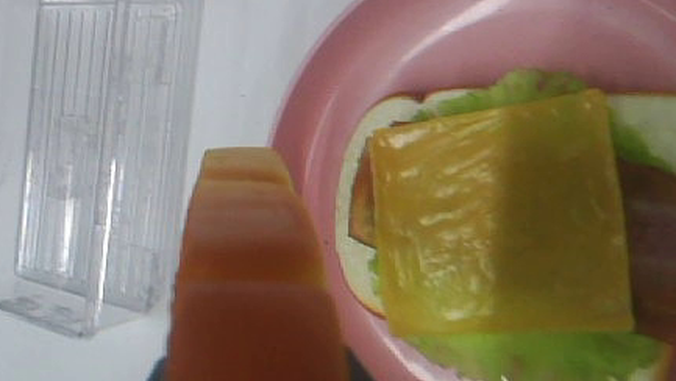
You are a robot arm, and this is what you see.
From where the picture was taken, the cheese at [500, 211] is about 27 cm away.
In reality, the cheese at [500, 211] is 9 cm wide.
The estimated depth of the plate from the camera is 29 cm.
